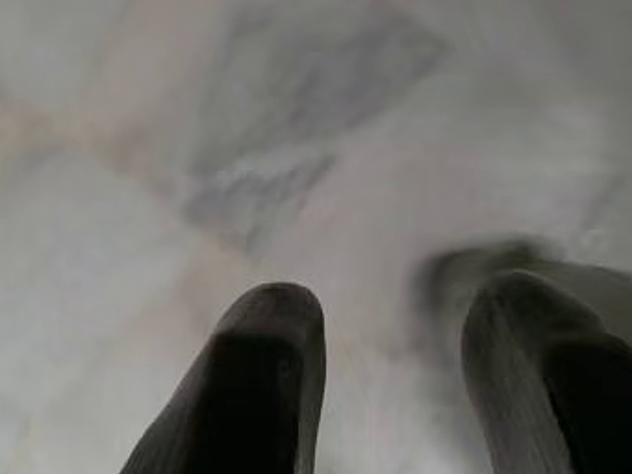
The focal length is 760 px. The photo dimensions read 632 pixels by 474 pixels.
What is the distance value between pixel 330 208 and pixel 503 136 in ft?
0.507

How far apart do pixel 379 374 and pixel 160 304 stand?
19.7 centimetres

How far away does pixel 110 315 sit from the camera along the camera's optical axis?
65.6 cm

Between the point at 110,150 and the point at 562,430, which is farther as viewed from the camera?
the point at 110,150

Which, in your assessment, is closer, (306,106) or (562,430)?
(562,430)

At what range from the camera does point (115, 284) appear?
655 millimetres

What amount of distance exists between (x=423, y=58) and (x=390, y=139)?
7.2 cm

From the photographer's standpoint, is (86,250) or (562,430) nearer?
(562,430)

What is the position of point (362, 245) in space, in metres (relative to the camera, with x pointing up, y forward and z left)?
(-0.007, 0.631, -0.039)

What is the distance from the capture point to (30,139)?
66.4cm

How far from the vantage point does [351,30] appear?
2.061 ft

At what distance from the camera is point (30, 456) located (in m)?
0.666

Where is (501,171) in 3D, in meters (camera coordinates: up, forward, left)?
(0.054, 0.617, -0.153)

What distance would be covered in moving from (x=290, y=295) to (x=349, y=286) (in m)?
0.534

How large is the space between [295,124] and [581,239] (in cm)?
25.6

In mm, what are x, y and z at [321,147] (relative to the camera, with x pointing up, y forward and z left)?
(75, 634, -5)

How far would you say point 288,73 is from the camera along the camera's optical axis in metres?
0.635

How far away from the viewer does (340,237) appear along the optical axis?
0.633 m

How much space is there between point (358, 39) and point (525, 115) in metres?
0.152

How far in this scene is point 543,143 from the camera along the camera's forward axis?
613mm

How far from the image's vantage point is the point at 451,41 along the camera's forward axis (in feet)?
2.032
